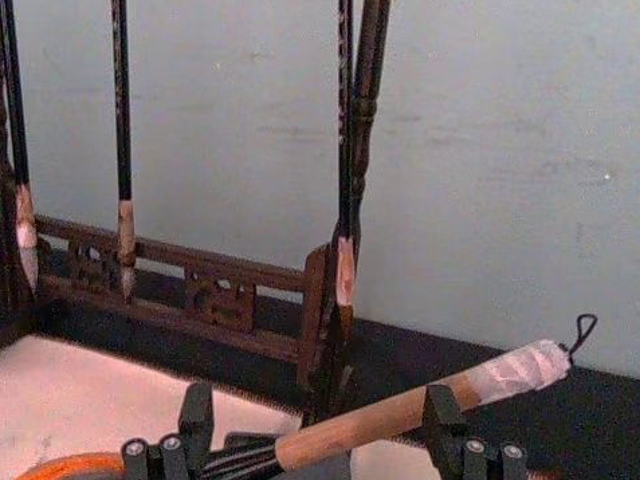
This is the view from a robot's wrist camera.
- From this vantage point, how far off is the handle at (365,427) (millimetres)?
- It's about 204 mm away.
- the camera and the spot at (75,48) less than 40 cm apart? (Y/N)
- N
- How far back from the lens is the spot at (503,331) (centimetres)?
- It's about 45.3 cm away.
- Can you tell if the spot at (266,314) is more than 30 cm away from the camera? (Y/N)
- Y
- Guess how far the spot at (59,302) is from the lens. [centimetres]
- Looks like 45.4 cm.
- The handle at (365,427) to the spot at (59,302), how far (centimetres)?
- Approximately 35.1 cm.
